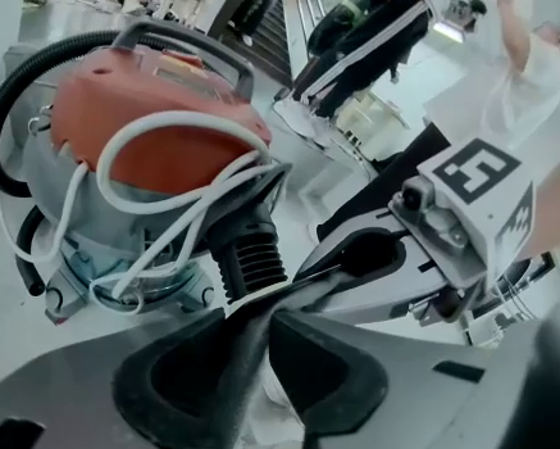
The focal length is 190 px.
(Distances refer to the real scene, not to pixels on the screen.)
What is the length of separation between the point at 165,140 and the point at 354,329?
143mm

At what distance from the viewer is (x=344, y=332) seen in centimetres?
7.6

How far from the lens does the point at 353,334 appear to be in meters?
0.07

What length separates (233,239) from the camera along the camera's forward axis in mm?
143

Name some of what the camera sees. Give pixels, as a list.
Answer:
- white cord (148,168)

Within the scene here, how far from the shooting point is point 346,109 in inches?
108.17

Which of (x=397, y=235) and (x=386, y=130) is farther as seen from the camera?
(x=386, y=130)

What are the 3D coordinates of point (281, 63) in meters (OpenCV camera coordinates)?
(0.111, -2.356, 2.359)

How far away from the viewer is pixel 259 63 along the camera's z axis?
6.755ft

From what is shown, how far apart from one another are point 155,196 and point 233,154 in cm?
6.6

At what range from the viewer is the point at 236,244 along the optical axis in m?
0.14

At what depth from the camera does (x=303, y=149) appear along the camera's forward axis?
86.3cm

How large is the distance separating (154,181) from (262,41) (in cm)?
315.0

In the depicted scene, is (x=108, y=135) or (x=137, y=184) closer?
(x=108, y=135)

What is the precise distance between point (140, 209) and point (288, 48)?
3.71m

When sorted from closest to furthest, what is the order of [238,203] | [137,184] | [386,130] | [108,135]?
[108,135], [137,184], [238,203], [386,130]

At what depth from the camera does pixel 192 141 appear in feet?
0.36

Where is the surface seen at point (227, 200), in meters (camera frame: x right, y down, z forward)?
(-0.041, -0.019, 0.147)
